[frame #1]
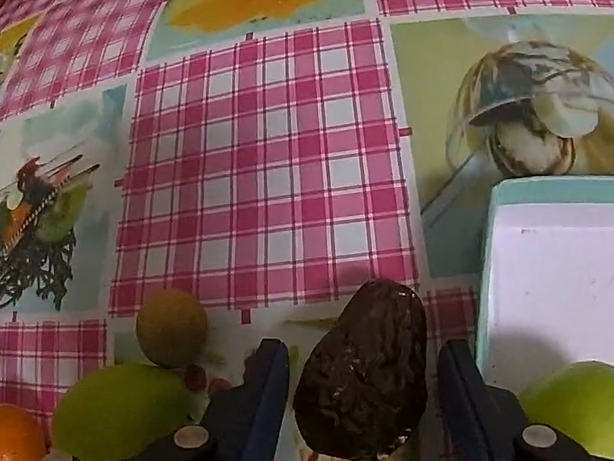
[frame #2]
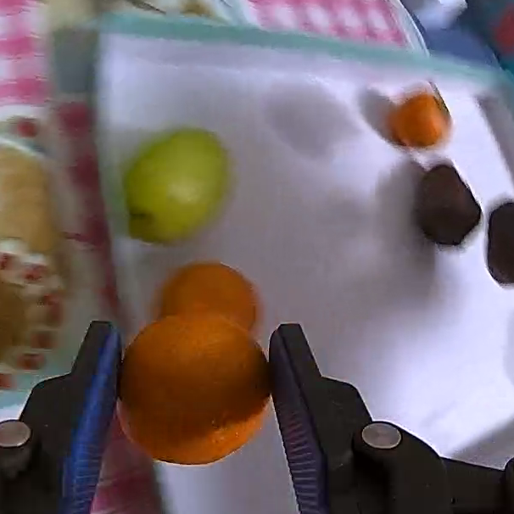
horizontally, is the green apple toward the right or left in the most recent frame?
left

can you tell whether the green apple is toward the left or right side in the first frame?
right

